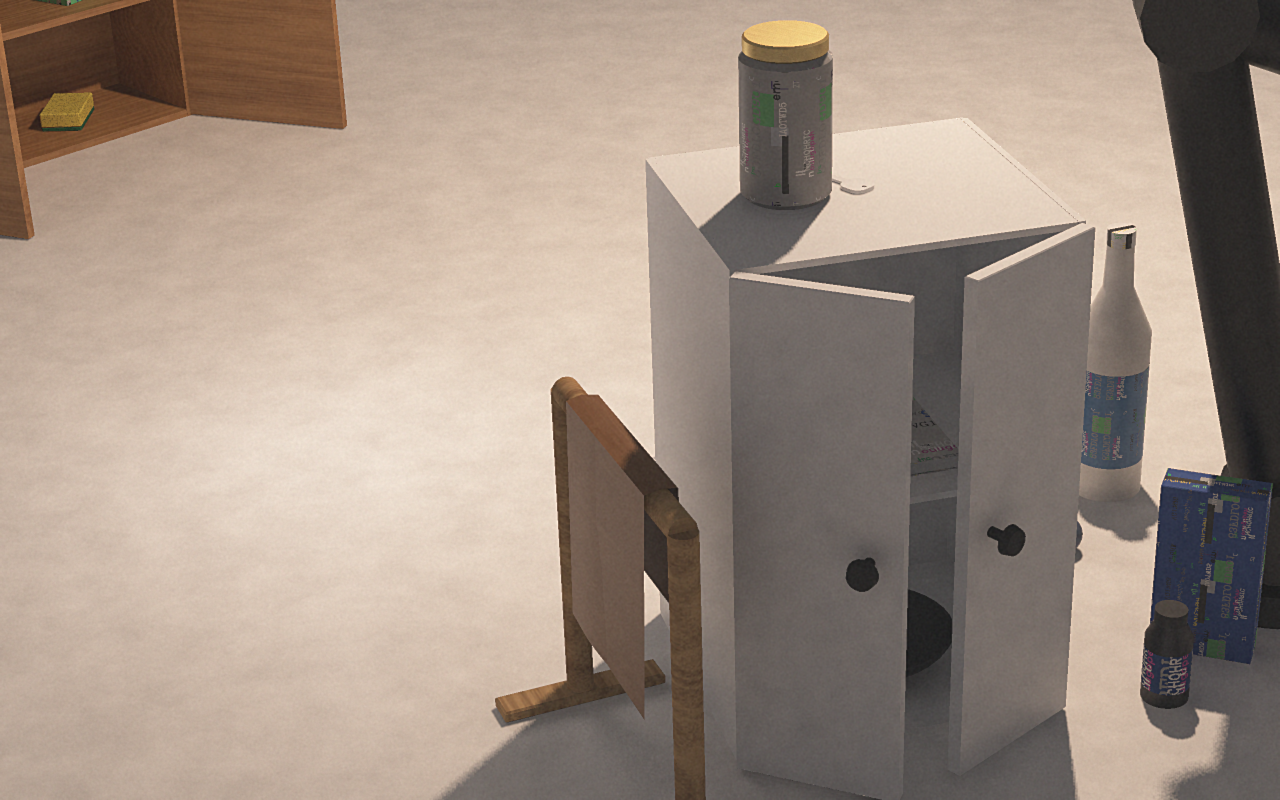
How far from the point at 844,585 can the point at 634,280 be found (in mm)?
1148

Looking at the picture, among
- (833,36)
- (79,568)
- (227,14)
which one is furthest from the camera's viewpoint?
(833,36)

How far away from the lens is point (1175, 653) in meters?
2.116

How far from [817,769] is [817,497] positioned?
275 mm

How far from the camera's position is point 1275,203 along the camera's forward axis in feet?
10.496

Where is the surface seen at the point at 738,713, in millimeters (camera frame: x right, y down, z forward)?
(87, 277, 2051)

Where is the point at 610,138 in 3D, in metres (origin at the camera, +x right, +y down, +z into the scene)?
(-0.044, -0.394, 3.505)

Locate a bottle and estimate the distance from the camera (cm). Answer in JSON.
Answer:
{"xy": [1115, 378], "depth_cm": 241.8}

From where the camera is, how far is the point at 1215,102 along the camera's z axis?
204.5 cm

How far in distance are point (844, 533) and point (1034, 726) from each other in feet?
1.084

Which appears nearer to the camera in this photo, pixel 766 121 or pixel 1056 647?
pixel 766 121

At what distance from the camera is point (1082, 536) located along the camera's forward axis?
238.6cm

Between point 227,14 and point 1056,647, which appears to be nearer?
point 1056,647

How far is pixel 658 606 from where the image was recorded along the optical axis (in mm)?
2329

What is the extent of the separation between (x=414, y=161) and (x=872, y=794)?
1.665 m

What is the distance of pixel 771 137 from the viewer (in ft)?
6.387

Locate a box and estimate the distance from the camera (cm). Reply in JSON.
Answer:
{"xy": [1213, 558], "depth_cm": 216.8}

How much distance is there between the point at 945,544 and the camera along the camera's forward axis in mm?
2371

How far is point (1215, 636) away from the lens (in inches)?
86.76
